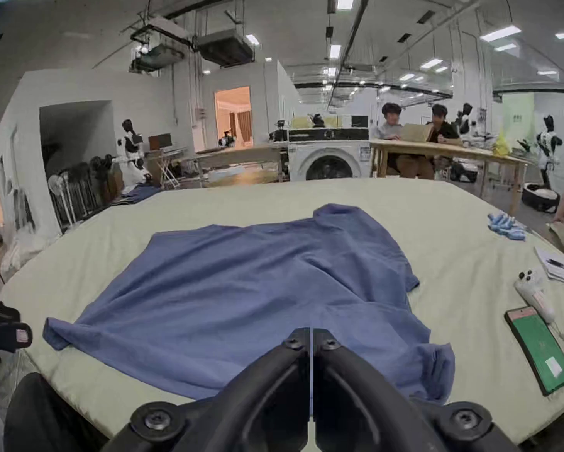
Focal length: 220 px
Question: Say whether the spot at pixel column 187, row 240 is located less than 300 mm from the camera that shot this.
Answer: no

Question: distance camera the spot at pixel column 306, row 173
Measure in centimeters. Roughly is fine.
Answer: Around 158 cm.

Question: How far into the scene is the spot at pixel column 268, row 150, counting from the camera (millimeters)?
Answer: The camera is 1632 mm from the spot at pixel column 268, row 150.

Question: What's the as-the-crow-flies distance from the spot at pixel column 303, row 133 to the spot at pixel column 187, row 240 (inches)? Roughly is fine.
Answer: It comes to 48 in.

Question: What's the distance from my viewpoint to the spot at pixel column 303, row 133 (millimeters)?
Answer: Depth: 1448 mm.

